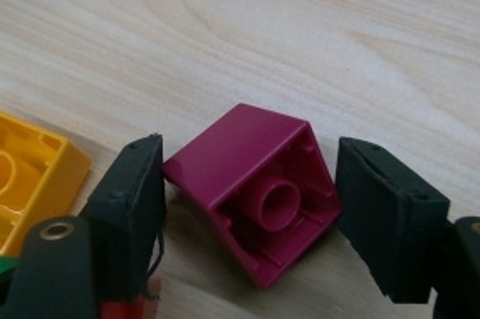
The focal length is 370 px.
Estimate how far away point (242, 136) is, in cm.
8.8
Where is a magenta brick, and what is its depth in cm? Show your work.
Position in the image: (242, 146)
Edges: (214, 122), (314, 242)
Span in pixels = √((314 − 214)² + (242 − 122)²) = 156 px
Physical span ≈ 3.9 cm
Distance from the camera = focal length × physical span ÷ span in pixels = 370 × 3.9 ÷ 156 = 9.2 cm
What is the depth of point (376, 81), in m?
0.125
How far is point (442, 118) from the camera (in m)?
0.119
